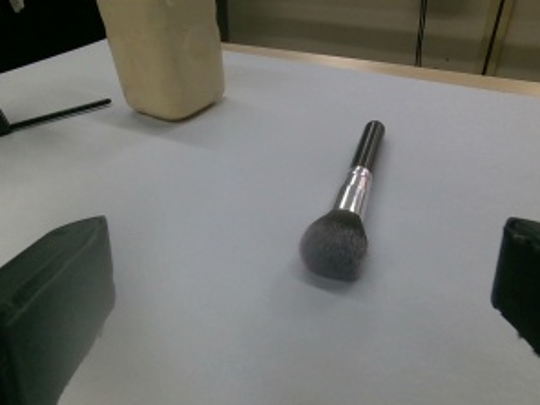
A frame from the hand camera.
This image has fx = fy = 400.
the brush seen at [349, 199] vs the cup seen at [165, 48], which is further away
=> cup
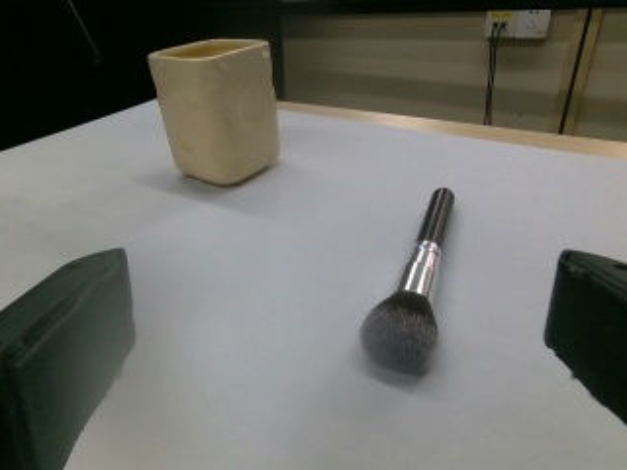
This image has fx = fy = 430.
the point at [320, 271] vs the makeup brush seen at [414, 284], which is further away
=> point at [320, 271]
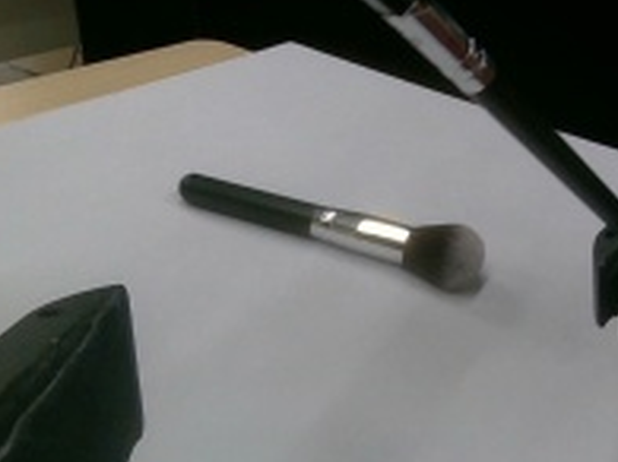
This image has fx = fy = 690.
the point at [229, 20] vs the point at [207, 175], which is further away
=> point at [229, 20]
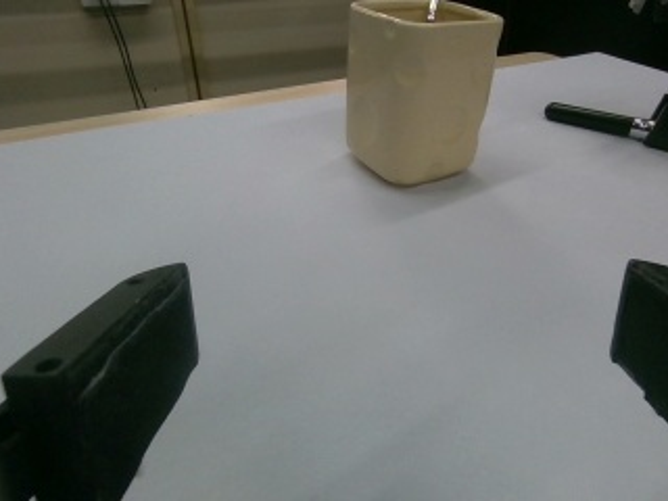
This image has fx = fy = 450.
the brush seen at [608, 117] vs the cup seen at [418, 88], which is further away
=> brush
